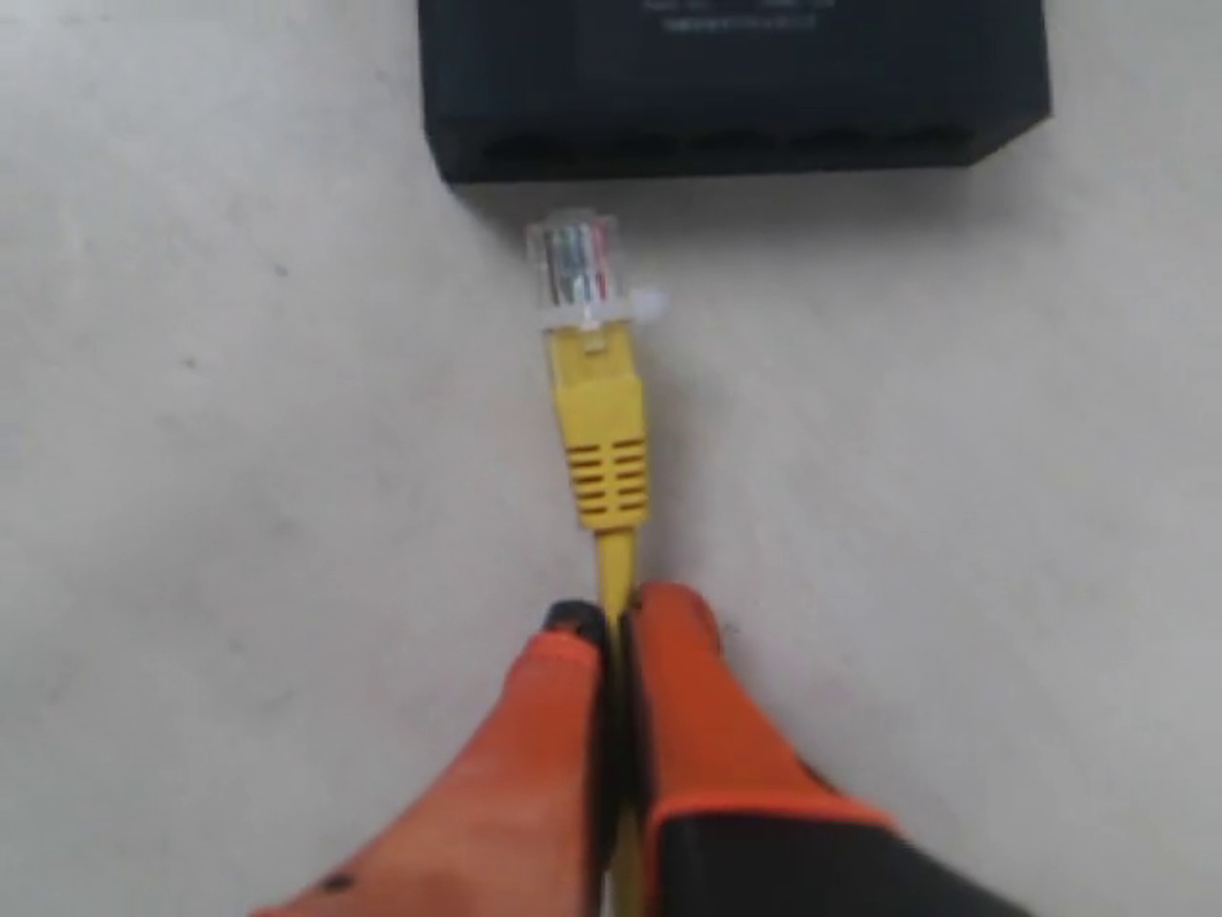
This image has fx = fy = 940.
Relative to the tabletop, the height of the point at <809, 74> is 25 mm.
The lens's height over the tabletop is 141 mm.
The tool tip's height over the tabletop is 20 mm.
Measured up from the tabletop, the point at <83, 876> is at 0 mm.
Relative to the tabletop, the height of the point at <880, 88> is 25 mm.
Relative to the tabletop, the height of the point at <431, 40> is 24 mm.
